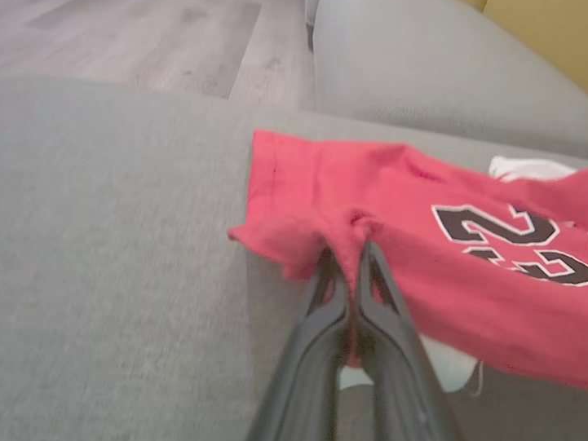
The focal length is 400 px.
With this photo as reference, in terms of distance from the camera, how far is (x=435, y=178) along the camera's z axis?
12.43 inches

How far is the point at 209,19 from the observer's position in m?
1.830

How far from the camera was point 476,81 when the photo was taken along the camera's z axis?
666 millimetres

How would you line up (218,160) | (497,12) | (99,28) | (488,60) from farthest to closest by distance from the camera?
(99,28), (497,12), (488,60), (218,160)

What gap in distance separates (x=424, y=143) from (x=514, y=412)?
295 millimetres

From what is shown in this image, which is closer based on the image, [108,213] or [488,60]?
[108,213]

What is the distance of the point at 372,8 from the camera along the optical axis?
967mm

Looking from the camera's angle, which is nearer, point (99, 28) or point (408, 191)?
point (408, 191)

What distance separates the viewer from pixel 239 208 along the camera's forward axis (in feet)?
0.935

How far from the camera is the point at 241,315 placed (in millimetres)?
221

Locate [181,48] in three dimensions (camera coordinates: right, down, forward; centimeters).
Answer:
(-40.8, -63.1, 152.6)

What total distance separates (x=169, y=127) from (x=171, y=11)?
1760 mm

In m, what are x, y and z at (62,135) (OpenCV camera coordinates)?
(-0.179, -0.066, 0.335)

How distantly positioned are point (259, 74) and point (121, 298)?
1351mm

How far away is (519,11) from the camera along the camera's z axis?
1.212 meters

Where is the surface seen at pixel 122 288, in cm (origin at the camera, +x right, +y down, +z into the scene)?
(-9.1, 3.7, 22.8)

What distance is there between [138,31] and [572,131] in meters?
1.539

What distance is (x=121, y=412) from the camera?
0.183m

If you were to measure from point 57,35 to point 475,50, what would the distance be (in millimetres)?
1359

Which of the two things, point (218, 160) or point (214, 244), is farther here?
point (218, 160)

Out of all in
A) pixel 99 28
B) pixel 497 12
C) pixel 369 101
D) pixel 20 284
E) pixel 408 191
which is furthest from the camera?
pixel 99 28

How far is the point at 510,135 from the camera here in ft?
1.980

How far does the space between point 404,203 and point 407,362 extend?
232 millimetres
